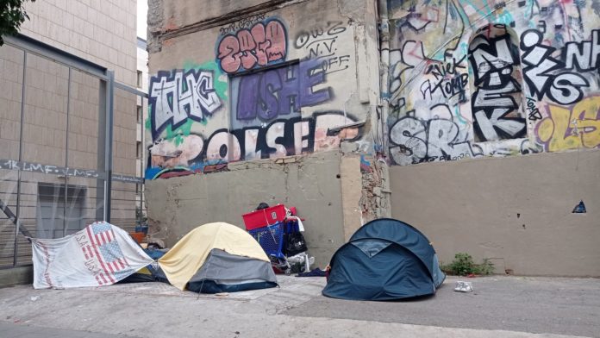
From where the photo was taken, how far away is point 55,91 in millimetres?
12180

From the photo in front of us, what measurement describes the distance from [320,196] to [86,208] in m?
6.15

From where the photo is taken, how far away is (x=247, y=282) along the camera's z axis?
8766mm

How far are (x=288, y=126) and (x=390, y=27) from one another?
387 centimetres

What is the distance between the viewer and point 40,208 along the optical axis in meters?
11.2

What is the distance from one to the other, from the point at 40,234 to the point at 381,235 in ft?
26.3

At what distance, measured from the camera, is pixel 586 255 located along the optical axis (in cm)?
1035

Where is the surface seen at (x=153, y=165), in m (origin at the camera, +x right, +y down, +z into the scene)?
(-4.41, -0.12, 14.38)

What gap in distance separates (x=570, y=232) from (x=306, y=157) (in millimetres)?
6240

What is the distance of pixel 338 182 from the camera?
37.9 feet

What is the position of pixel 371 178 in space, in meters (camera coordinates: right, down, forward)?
(1.74, 0.22, 11.52)

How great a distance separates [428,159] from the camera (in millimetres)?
12125

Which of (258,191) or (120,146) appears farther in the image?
(120,146)

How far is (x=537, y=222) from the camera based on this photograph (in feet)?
35.5

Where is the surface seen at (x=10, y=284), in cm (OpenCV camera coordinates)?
(-615, 245, 1012)

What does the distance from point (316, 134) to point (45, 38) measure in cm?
1388

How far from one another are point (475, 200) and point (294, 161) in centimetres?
453

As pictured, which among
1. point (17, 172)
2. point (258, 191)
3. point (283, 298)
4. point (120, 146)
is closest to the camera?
point (283, 298)

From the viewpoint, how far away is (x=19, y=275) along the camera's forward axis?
10.3 meters

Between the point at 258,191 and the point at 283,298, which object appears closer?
the point at 283,298

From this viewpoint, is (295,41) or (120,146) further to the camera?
(120,146)

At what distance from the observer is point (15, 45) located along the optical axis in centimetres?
1093

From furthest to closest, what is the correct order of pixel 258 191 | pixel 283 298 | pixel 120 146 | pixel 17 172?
pixel 120 146 → pixel 258 191 → pixel 17 172 → pixel 283 298
